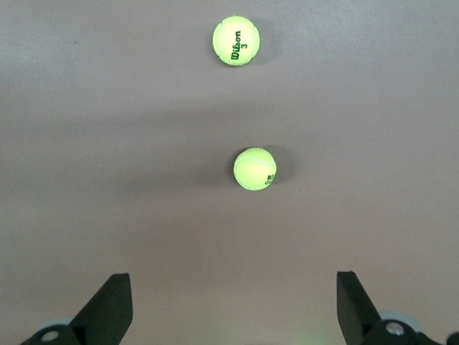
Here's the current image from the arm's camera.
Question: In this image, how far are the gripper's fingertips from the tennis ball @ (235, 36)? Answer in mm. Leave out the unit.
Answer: 390

